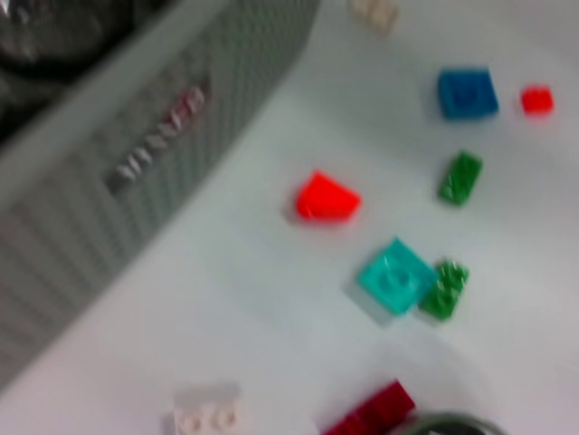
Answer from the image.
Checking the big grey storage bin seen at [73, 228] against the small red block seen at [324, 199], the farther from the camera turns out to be the small red block.
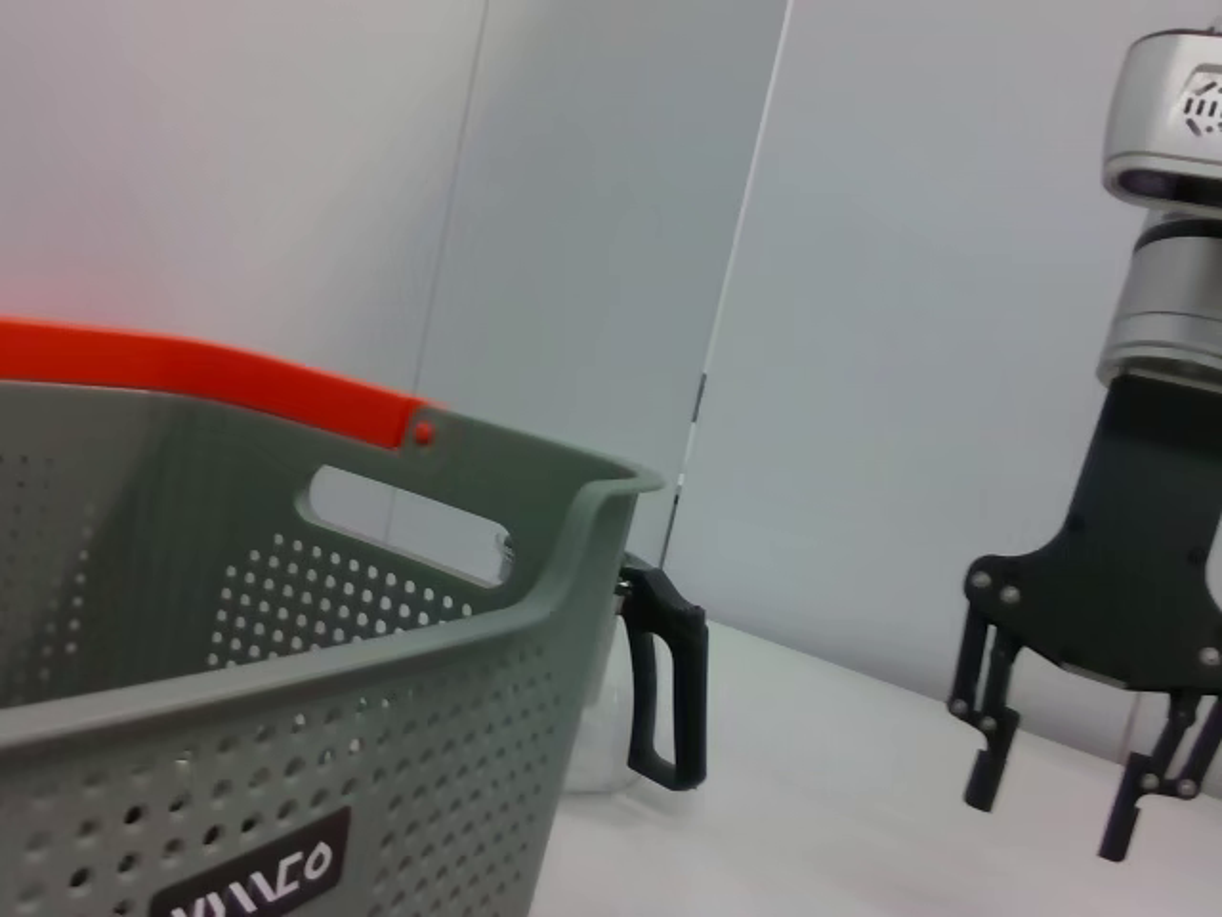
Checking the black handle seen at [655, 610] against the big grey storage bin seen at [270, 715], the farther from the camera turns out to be the black handle.
